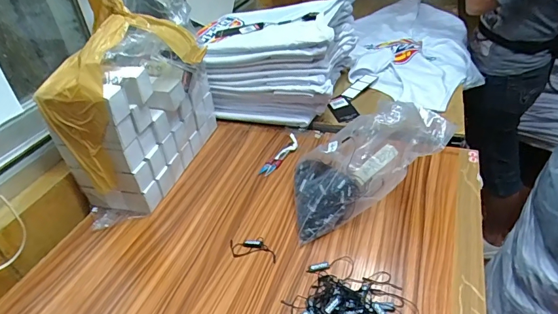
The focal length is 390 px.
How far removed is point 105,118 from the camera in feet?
1.77

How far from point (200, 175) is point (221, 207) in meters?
0.10

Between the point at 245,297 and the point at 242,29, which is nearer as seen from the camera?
the point at 245,297

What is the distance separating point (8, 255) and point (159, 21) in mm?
415

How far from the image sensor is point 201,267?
0.55 m

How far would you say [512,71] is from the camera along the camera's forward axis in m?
1.09

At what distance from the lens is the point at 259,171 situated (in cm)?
71.6

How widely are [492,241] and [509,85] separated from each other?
0.73 metres

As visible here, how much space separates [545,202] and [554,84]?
87.0cm

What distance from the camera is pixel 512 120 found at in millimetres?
1160

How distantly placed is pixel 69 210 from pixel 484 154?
1.18 meters

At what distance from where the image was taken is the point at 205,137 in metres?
0.79

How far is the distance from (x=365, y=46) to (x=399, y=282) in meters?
0.78

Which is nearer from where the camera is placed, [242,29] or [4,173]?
[4,173]

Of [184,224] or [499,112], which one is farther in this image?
[499,112]

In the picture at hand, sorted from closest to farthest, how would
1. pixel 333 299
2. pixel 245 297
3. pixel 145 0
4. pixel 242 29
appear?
pixel 333 299 → pixel 245 297 → pixel 145 0 → pixel 242 29

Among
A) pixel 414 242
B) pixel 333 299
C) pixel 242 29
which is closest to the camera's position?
pixel 333 299

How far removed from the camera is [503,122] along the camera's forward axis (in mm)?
1163

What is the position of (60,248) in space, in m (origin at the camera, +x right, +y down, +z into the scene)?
(-0.339, 0.143, 0.597)

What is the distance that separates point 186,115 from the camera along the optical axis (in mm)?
716

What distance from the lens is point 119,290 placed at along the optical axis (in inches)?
20.76

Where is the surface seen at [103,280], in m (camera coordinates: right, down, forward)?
(-0.248, 0.174, 0.544)

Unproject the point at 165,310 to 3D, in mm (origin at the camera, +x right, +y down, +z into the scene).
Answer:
(-146, 197, 494)
